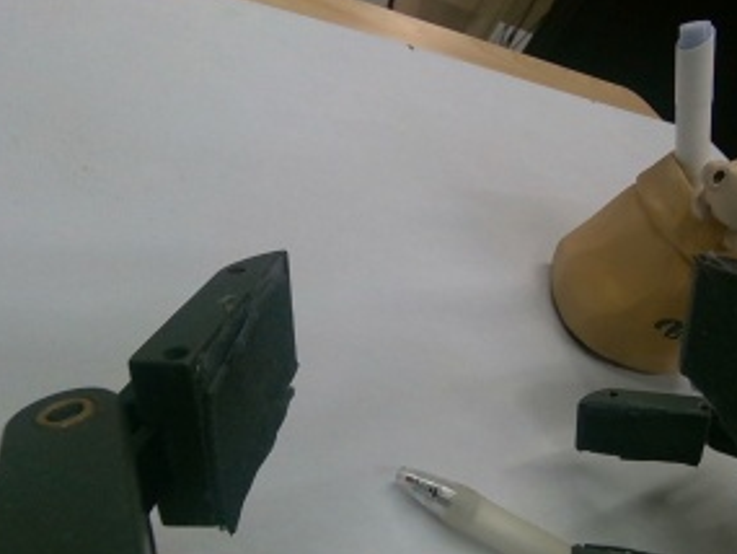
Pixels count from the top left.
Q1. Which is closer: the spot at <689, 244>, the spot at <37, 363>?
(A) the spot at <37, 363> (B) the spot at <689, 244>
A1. A

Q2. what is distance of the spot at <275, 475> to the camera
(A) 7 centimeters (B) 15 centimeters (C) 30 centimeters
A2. B

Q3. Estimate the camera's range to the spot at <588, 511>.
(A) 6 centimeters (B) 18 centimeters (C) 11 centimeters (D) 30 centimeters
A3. B

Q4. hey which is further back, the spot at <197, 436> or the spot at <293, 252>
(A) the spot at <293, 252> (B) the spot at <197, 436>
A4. A

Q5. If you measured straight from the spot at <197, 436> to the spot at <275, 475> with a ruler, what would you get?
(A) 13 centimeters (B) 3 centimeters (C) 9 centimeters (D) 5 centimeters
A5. C

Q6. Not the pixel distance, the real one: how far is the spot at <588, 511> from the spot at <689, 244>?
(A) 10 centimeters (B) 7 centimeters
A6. A

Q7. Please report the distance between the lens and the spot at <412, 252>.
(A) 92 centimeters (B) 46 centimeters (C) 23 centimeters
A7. C

